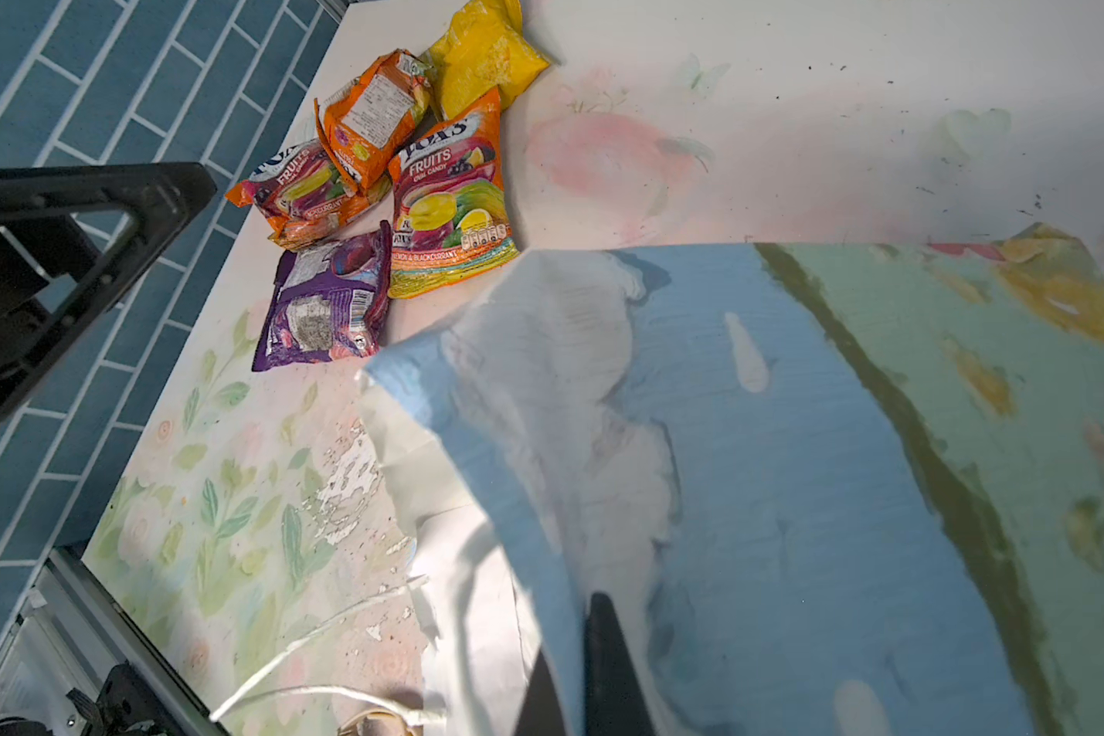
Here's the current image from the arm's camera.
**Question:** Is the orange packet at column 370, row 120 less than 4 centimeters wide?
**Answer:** Nope.

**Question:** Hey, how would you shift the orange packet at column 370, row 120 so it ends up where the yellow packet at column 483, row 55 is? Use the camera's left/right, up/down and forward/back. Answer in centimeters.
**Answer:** Right by 10.9 centimeters; up by 5.5 centimeters; back by 0.5 centimeters.

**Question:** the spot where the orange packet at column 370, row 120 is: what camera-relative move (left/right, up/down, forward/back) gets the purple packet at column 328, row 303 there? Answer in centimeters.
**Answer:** Right by 2.6 centimeters; up by 16.6 centimeters; forward by 3.0 centimeters.

